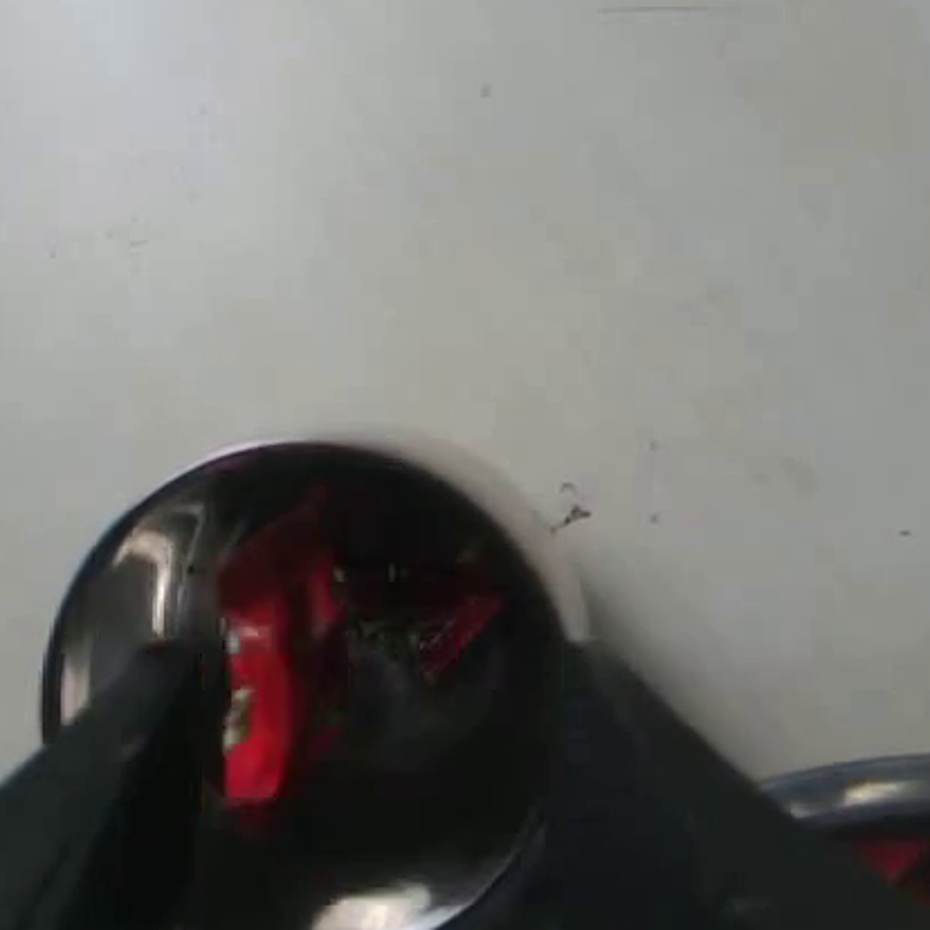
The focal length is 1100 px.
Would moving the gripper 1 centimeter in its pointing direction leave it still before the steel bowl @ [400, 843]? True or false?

true

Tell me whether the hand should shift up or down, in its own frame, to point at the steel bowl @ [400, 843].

down

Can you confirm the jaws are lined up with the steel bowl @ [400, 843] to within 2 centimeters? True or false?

false

